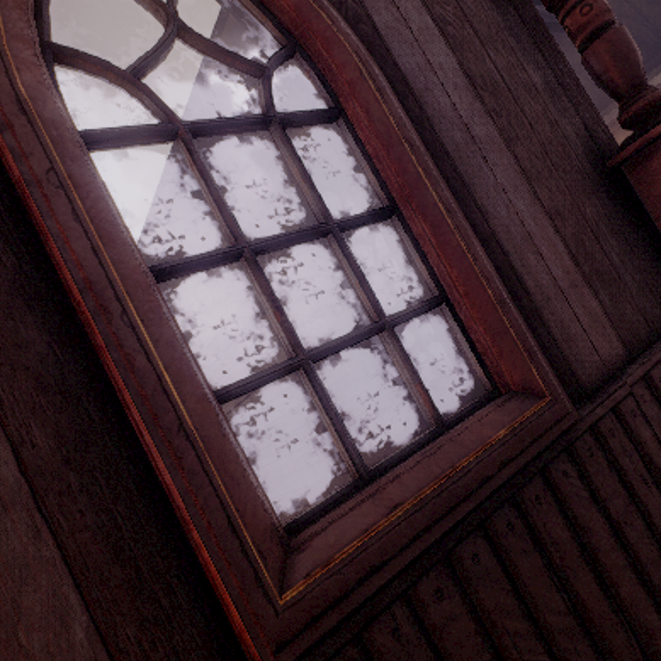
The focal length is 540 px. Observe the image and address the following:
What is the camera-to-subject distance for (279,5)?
182cm

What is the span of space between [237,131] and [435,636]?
1.44 m

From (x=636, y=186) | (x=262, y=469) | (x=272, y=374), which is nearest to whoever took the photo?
(x=272, y=374)

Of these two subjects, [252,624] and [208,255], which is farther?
[208,255]

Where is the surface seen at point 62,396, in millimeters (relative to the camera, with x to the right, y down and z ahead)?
(-528, 134, 1107)

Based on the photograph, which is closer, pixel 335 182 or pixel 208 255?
pixel 208 255

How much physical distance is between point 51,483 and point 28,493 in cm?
4

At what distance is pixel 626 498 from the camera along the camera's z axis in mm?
1706

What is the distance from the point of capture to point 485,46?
244 centimetres

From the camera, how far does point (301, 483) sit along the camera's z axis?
253 inches

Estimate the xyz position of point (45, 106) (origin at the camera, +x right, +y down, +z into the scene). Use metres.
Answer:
(-0.62, -0.49, 1.26)

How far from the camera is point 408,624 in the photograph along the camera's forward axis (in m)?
1.21

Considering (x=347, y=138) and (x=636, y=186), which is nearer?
(x=347, y=138)

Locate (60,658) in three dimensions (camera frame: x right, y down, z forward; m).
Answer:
(-0.46, 0.57, 0.94)

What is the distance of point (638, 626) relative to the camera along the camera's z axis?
5.00 ft

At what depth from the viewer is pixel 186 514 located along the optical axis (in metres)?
1.06

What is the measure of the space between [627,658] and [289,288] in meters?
4.23

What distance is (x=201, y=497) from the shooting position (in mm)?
1071

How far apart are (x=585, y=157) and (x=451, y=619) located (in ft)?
7.06

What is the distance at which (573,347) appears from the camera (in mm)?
1937

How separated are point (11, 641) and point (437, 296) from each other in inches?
52.6

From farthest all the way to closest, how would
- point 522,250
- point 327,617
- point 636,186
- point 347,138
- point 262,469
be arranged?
point 262,469
point 636,186
point 522,250
point 347,138
point 327,617

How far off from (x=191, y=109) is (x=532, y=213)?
11.2ft
